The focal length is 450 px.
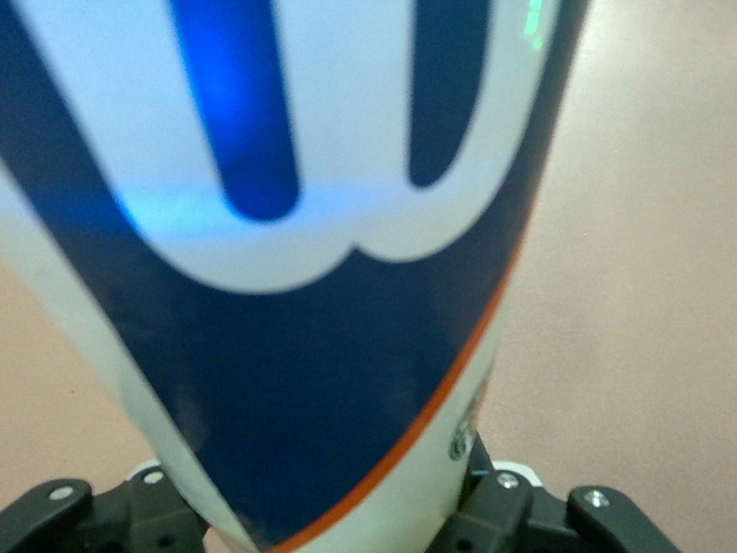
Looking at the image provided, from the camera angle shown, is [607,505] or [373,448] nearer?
[373,448]

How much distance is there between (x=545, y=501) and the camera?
108 millimetres

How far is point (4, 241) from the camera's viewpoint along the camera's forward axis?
0.047m

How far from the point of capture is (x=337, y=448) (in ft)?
0.219

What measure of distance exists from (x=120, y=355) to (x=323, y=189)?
3.3 cm

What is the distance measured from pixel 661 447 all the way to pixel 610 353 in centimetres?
5.1

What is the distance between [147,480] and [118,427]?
11.7 centimetres

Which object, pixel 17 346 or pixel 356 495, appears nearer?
pixel 356 495

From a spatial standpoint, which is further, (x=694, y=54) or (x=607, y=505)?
(x=694, y=54)

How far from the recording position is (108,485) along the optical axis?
0.611 ft

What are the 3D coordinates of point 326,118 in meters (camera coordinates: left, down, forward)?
(0.005, -0.016, 0.045)

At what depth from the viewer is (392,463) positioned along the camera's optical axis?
0.074 m

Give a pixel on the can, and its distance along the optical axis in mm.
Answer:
(324, 289), 53 mm

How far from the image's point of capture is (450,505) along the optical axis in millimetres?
101

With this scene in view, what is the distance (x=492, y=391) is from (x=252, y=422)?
171mm

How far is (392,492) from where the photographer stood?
3.12 inches

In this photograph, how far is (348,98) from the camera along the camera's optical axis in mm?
44

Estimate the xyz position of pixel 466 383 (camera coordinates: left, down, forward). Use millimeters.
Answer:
(-16, 17, 73)
